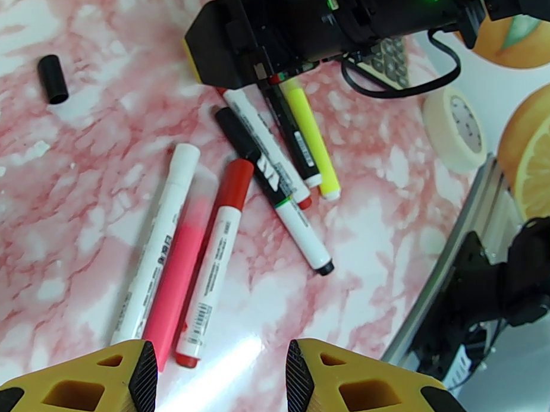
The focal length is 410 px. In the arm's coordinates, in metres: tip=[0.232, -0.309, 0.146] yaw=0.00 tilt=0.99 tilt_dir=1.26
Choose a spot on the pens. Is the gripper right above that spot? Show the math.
Pens: pixel (214, 251)
Where the gripper would land: (94, 336)
Offset right in the image ≈ 0.069 m
Offset up in the image ≈ 0.056 m
Image right, in the arm's axes = (cos(yaw), sin(yaw)) = (cos(0.00), sin(0.00)) = (1.000, 0.000)
Image up, in the arm's axes = (-sin(yaw), cos(yaw)) = (0.000, 1.000)
Move = offset right × image right + offset up × image up = 0.069 × (1.000, 0.000) + 0.056 × (0.000, 1.000) = (0.069, 0.056) m
Goal = tip + move = (0.232, -0.309) + (0.069, 0.056) = (0.301, -0.253) m
Distance to move = √(0.069² + 0.056²) = 0.089 m
Lined up (within 0.02 m)? 0.089 ≥ 0.02, so no
